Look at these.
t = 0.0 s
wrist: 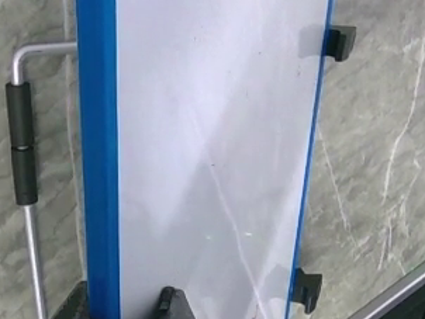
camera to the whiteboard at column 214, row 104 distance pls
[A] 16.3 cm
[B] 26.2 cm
A
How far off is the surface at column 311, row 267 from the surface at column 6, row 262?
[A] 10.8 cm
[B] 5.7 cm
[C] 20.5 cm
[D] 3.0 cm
C
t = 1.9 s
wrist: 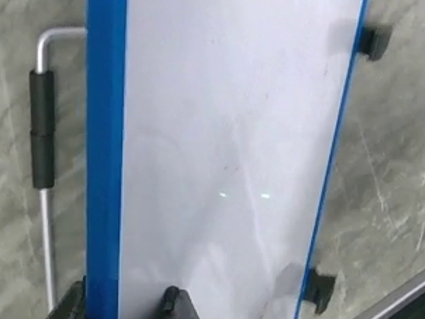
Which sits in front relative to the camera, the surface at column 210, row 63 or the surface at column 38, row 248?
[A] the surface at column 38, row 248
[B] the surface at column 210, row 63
B
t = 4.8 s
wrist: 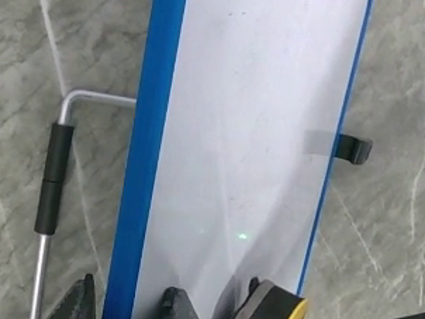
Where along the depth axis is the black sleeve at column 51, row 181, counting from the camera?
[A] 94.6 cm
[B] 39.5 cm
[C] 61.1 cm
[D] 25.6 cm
D
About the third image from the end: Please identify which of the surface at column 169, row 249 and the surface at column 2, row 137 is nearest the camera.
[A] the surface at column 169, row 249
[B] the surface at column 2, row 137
A
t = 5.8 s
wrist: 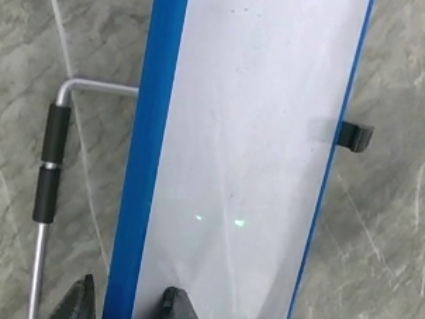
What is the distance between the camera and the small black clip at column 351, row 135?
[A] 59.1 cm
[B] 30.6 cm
B
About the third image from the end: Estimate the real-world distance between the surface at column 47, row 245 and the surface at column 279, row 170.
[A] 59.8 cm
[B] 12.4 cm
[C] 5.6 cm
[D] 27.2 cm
B
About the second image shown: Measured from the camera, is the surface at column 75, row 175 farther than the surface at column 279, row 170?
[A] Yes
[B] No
A
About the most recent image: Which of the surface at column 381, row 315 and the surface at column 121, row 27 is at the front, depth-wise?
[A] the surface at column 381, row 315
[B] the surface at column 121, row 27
B
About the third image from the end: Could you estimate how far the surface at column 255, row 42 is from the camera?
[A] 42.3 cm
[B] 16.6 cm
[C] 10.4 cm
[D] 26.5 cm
B
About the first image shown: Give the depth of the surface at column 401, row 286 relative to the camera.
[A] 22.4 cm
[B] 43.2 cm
B
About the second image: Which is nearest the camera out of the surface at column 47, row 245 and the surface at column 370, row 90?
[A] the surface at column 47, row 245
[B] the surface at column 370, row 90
A
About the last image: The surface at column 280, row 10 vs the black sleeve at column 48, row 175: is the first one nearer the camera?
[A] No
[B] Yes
B
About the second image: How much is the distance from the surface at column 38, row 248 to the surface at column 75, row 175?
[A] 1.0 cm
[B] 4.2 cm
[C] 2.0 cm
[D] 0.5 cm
B
